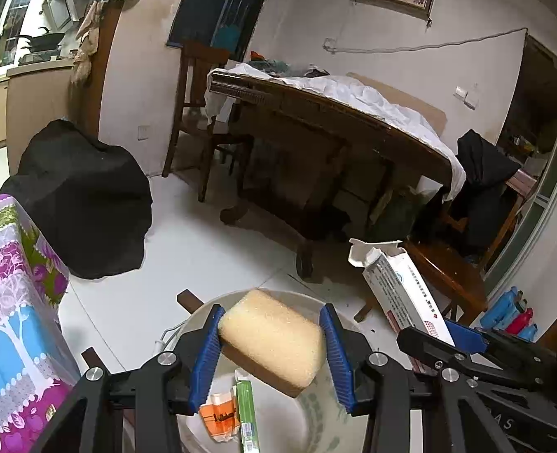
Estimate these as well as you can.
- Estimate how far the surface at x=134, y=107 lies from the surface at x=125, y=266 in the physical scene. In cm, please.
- about 93.3 centimeters
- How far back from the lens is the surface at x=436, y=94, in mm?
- about 1242 millimeters
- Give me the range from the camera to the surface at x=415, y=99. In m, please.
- about 1.320 meters
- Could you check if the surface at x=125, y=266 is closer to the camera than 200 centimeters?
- yes
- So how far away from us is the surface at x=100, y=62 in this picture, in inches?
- about 33.1 inches
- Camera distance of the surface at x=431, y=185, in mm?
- about 1377 millimeters
